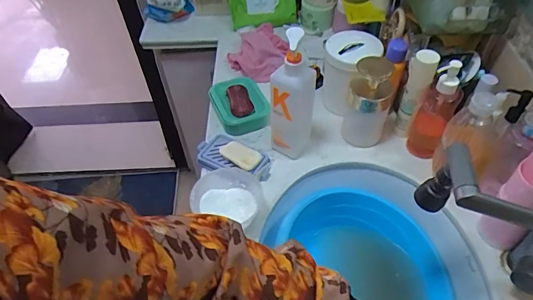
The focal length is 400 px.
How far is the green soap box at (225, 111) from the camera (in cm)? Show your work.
Opposite edges: (232, 79), (250, 132)
Actual size: about 11.8 cm
Apparent size = sqrt((250 - 232)^2 + (132 - 79)^2) = 56 px
Distance from the camera = focal length * actual size / apparent size = 400 * 11.8 / 56 = 84.3 cm
